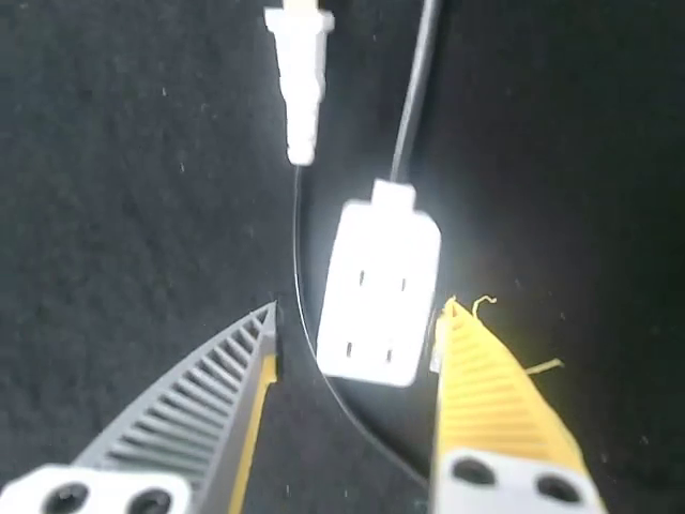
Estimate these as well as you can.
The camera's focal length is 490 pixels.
How far off is pixel (99, 371) from whoever took this picture? In inches, please. Answer: 6.3 inches
Say the depth of the loose white two-prong plug at (300, 76). In inches, please. Answer: 4.8 inches
how far away is pixel (109, 41) from the camera in this shot
In inches, please. Answer: 5.3 inches
Depth check: which is nearer the camera, pixel (21, 141) or pixel (497, 373)? Answer: pixel (497, 373)
how far is it the loose white two-prong plug at (300, 76) to pixel (652, 257)
In inches, please. Answer: 4.5 inches
How far off is the white outlet block at (380, 295) from whoever took this picture? In inches, please. Answer: 5.1 inches
hey which is further back, pixel (245, 72) or pixel (596, 396) Answer: pixel (596, 396)
